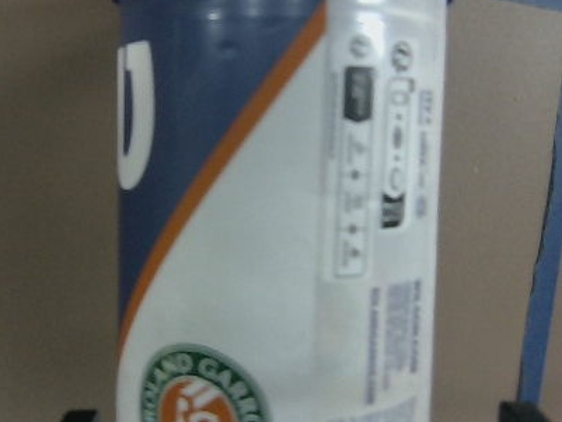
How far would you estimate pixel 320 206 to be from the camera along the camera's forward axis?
0.394 ft

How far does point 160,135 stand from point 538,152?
146 mm

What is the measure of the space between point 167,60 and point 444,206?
0.398 ft

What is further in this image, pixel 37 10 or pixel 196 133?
pixel 37 10

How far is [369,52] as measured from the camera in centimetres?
11.8

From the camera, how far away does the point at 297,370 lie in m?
0.124

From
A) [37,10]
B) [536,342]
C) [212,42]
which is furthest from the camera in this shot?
[536,342]

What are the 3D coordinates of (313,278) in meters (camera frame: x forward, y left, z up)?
(0.122, -0.006, -0.012)

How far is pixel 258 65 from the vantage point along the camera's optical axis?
0.379 feet

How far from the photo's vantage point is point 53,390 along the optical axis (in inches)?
7.17

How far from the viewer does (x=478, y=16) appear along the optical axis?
20.9 centimetres

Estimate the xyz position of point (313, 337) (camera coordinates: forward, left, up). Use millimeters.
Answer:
(123, -6, -24)

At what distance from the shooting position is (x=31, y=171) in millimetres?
173

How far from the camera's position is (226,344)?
0.407 feet

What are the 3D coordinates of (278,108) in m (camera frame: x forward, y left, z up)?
(0.117, 0.001, 0.018)

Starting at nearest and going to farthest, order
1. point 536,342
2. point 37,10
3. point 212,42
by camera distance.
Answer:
point 212,42
point 37,10
point 536,342

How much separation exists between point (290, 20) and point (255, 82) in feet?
0.041

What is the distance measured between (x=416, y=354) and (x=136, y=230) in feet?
0.202

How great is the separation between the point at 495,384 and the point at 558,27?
12.1cm

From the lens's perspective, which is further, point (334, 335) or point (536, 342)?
point (536, 342)

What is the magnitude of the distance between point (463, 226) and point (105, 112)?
11.9 centimetres

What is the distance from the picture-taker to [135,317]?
0.437 feet

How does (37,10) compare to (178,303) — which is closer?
(178,303)
